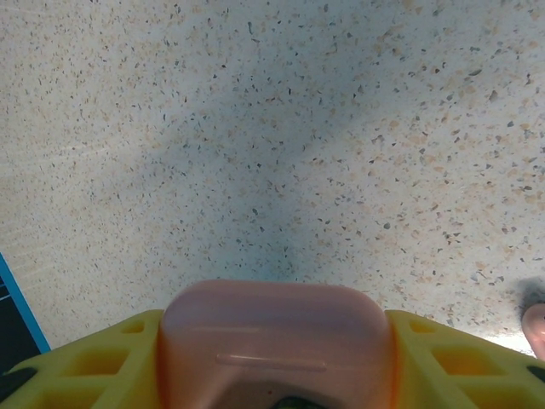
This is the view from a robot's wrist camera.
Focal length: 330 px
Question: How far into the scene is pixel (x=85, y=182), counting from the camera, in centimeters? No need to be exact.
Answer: 30

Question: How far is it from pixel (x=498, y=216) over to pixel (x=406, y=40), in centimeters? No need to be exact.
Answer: 9

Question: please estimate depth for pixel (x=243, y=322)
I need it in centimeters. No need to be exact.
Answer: 7

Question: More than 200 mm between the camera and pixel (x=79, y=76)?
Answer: Yes.

